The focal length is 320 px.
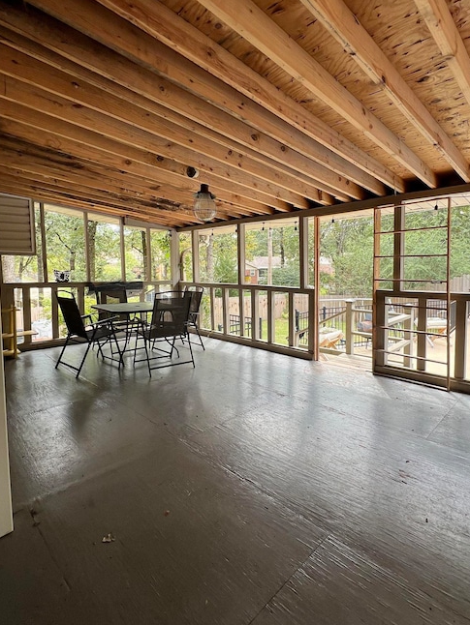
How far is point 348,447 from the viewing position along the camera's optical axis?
2.48m

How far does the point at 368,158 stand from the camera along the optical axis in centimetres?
317

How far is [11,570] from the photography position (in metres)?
1.61

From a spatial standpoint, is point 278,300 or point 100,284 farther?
point 278,300

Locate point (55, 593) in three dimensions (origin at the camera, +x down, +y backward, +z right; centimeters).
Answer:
(117, -148, -74)

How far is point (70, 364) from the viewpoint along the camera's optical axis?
15.9 feet

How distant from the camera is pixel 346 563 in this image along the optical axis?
1.54m

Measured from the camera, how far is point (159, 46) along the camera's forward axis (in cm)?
188

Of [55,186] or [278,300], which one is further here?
[278,300]

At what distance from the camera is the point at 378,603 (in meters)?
1.35

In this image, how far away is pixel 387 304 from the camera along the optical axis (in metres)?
4.17

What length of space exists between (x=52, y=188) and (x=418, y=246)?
11959mm

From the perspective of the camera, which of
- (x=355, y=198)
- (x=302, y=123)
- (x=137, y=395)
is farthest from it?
(x=355, y=198)

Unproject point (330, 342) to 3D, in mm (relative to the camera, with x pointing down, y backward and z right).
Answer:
(692, -7933, 2451)

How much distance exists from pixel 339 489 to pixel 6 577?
1733 millimetres

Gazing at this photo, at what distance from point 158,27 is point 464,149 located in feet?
9.82

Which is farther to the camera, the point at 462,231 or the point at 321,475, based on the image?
the point at 462,231

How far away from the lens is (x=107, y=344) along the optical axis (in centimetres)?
627

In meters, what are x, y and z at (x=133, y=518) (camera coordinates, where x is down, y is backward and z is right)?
(1.12, -1.88, -0.55)

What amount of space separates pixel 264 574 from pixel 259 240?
14.0 meters

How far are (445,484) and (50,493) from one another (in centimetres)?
246

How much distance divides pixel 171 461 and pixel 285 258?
13023 mm

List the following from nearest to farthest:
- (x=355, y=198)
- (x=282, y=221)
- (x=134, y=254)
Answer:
(x=355, y=198) → (x=282, y=221) → (x=134, y=254)
